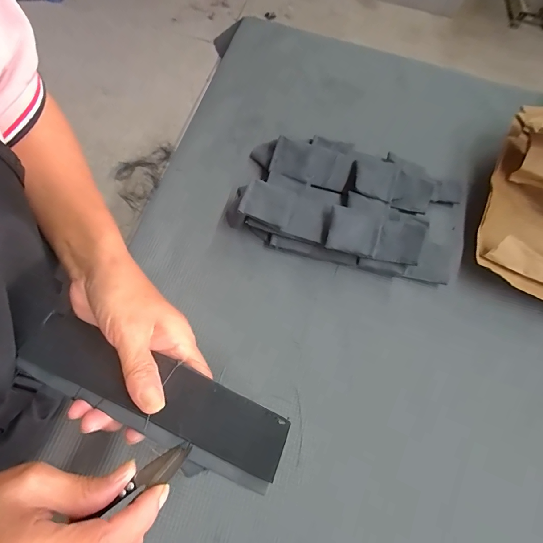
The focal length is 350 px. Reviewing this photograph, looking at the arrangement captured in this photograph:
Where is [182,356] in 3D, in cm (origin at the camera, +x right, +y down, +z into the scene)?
(-6.0, 5.6, 23.2)

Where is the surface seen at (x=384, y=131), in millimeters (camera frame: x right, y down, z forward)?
(171, -215, 544)

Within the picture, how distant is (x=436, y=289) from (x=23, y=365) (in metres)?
0.389

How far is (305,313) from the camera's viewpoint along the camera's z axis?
1.316 ft

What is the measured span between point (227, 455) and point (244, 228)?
250 millimetres

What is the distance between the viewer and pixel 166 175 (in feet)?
1.353

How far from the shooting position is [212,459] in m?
0.209

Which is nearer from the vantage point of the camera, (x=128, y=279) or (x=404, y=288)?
(x=128, y=279)

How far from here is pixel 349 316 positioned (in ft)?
1.310

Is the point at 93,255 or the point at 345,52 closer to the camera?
the point at 93,255

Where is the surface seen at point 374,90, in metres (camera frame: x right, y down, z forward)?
(0.155, -0.274, 0.537)

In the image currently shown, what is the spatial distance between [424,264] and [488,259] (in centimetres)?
7.0

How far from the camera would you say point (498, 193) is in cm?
44.4

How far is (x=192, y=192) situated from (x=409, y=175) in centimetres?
26.2

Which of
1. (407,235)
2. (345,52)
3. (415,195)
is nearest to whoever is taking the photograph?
(407,235)

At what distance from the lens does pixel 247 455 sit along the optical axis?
0.212 metres

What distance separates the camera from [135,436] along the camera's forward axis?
0.684 feet

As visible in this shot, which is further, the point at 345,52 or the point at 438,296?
the point at 345,52

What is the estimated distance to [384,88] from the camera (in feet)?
1.749

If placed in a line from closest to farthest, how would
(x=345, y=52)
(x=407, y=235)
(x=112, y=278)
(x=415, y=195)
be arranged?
1. (x=112, y=278)
2. (x=407, y=235)
3. (x=415, y=195)
4. (x=345, y=52)

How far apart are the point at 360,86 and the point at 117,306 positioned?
1.651 ft

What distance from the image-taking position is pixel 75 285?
0.235m

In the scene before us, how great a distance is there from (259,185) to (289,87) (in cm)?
28.5
